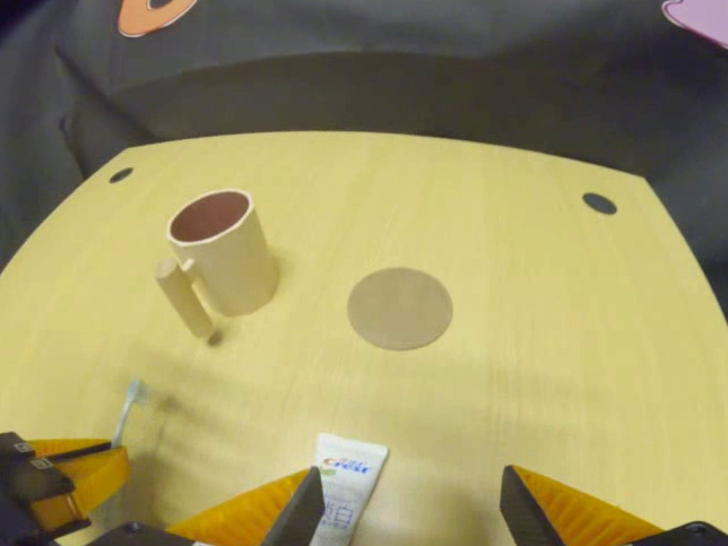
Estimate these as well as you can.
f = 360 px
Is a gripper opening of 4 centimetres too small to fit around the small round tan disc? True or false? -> true
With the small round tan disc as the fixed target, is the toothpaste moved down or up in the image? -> up
